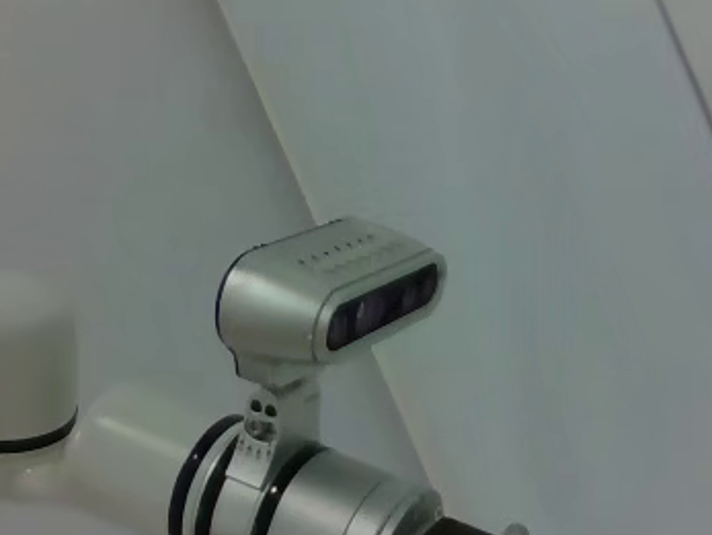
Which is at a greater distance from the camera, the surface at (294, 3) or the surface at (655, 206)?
The surface at (294, 3)
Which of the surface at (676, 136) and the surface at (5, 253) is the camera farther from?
The surface at (5, 253)
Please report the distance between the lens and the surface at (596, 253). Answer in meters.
Approx. 0.710 metres
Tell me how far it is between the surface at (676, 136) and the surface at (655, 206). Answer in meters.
Approx. 0.042 metres
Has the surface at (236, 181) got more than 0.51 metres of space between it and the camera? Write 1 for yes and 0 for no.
1
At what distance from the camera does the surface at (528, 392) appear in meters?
Approx. 0.800 metres
